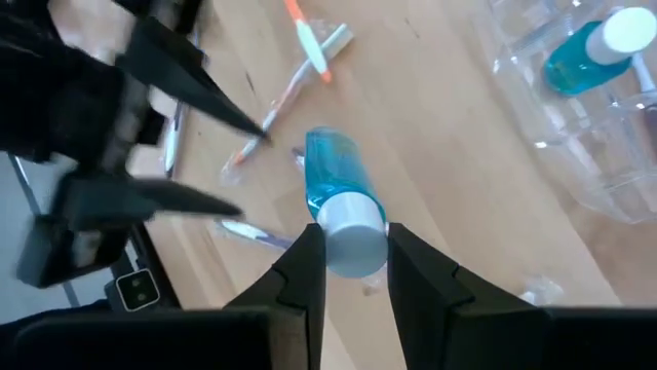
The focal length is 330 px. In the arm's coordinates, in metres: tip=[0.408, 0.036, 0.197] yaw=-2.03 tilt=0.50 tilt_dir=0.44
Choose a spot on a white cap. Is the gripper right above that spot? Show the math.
White cap: pixel (350, 220)
Going straight down, the gripper lands at: (359, 239)
Error right in the picture ≈ 0.001 m
Error up in the picture ≈ 0.008 m
Picture right, in the arm's axes = (cos(yaw), sin(yaw)) = (cos(-2.03), sin(-2.03)) = (-0.443, -0.896)
Picture up, in the arm's axes = (-sin(yaw), cos(yaw)) = (0.896, -0.443)
Move = error right × picture right + error up × picture up = 0.001 × (-0.443, -0.896) + 0.008 × (0.896, -0.443) = (0.007, -0.004) m
New position = tip + move = (0.408, 0.036) + (0.007, -0.004) = (0.415, 0.032) m
Length of the move = √(0.007² + (-0.004)²) = 0.008 m
Lined up (within 0.02 m)? 0.008 < 0.02, so yes
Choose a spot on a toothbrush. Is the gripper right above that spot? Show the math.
Toothbrush: pixel (309, 41)
Going straight down, the gripper lands at: (359, 239)
Error right in the picture ≈ -0.106 m
Error up in the picture ≈ 0.138 m
Picture right, in the arm's axes = (cos(yaw), sin(yaw)) = (cos(-2.03), sin(-2.03)) = (-0.443, -0.896)
Picture up, in the arm's axes = (-sin(yaw), cos(yaw)) = (0.896, -0.443)
Move = error right × picture right + error up × picture up = -0.106 × (-0.443, -0.896) + 0.138 × (0.896, -0.443) = (0.171, 0.034) m
New position = tip + move = (0.408, 0.036) + (0.171, 0.034) = (0.579, 0.070) m
Length of the move = √(0.171² + 0.034²) = 0.174 m
Lined up (within 0.02 m)? 0.174 ≥ 0.02, so no
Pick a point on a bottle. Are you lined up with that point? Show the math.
Bottle: pixel (591, 58)
Going straight down, the gripper lands at: (359, 239)
Error right in the picture ≈ 0.096 m
Error up in the picture ≈ 0.086 m
Picture right, in the arm's axes = (cos(yaw), sin(yaw)) = (cos(-2.03), sin(-2.03)) = (-0.443, -0.896)
Picture up, in the arm's axes = (-sin(yaw), cos(yaw)) = (0.896, -0.443)
Move = error right × picture right + error up × picture up = 0.096 × (-0.443, -0.896) + 0.086 × (0.896, -0.443) = (0.035, -0.124) m
New position = tip + move = (0.408, 0.036) + (0.035, -0.124) = (0.443, -0.088) m
Length of the move = √(0.035² + (-0.124)²) = 0.129 m
Lined up (within 0.02 m)? 0.129 ≥ 0.02, so no
